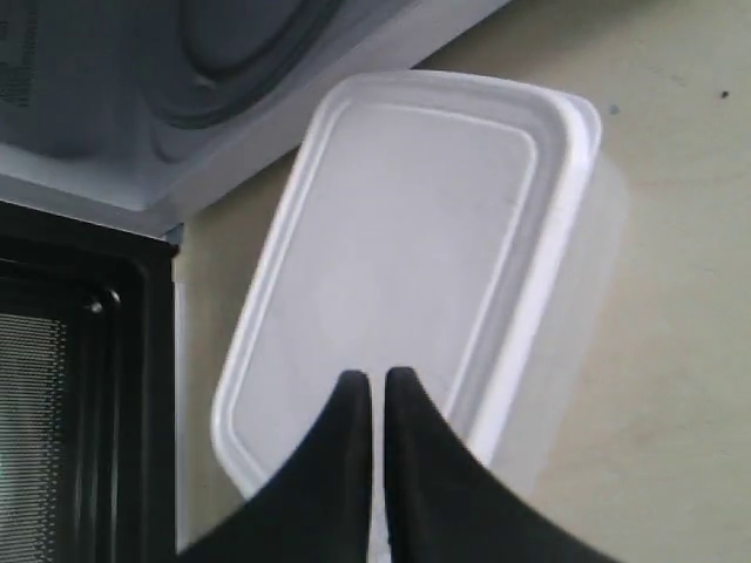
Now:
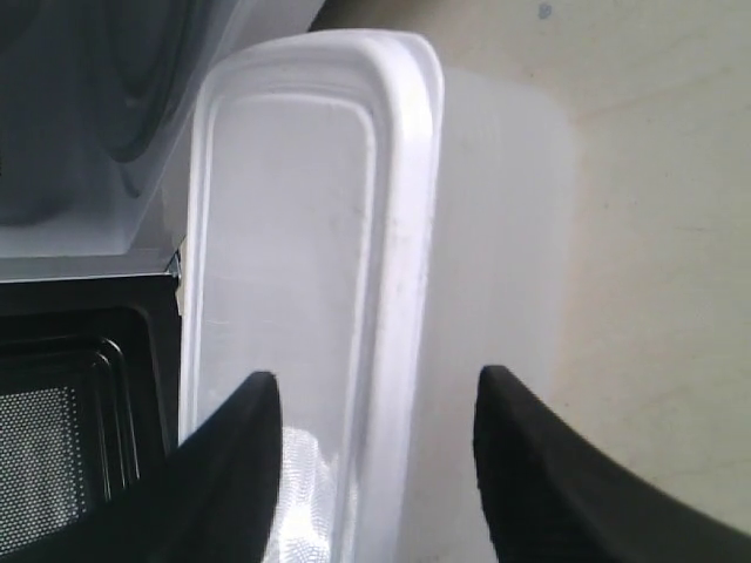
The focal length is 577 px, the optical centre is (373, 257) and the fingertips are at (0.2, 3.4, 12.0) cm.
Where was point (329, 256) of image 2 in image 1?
[470, 229]
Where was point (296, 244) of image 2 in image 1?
[429, 219]
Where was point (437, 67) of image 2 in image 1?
[597, 120]
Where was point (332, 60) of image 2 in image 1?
[501, 97]
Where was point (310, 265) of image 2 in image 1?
[445, 235]
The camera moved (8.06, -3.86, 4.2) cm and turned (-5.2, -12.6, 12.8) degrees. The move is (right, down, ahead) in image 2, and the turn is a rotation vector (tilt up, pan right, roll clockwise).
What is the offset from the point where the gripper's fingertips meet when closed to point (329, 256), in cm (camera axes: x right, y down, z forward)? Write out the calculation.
Same point in image 1: (470, 229)
Lens distortion: small
Corrected for the turn = (470, 229) rotated by (5.2, 12.6, -12.8) degrees = (593, 136)
Shift in x = 593 - 329 = 264 px
Pixels from centre = 593 - 373 = 220 px
Depth = (focal length · move right - pixels from centre · move ahead) / shift = (577 · 8.06 - 220 · 4.2) / 264 = (4650.62 - 924) / 264 = 3726.62 / 264 = 14.1 cm
Right of the camera = (x - centre x) · depth / focal length = (329 - 373) · 14.1 / 577 = -1.1 cm
Down from the camera = (y - centre y) · depth / focal length = (256 - 257) · 14.1 / 577 = 0.0 cm
Offset = (right, down, depth) - fingertips = (-1.1, 0.0, 14.1) - (0.2, 3.4, 12.0) = (-1.3, -3.4, 2.1) cm
Between the fingers? no
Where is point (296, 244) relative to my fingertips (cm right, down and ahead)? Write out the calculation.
Same point in image 1: (429, 219)
Lens distortion: small
Corrected for the turn = (429, 219) rotated by (5.2, 12.6, -12.8) degrees = (546, 136)
Shift in x = 546 - 296 = 250 px
Pixels from centre = 546 - 373 = 173 px
Depth = (focal length · move right - pixels from centre · move ahead) / shift = (577 · 8.06 - 173 · 4.2) / 250 = (4650.62 - 726.6) / 250 = 3924.02 / 250 = 15.7 cm
Right of the camera = (x - centre x) · depth / focal length = (296 - 373) · 15.7 / 577 = -2.1 cm
Down from the camera = (y - centre y) · depth / focal length = (244 - 257) · 15.7 / 577 = -0.4 cm
Offset = (right, down, depth) - fingertips = (-2.1, -0.4, 15.7) - (0.2, 3.4, 12.0) = (-2.3, -3.8, 3.7) cm
Between the fingers? no
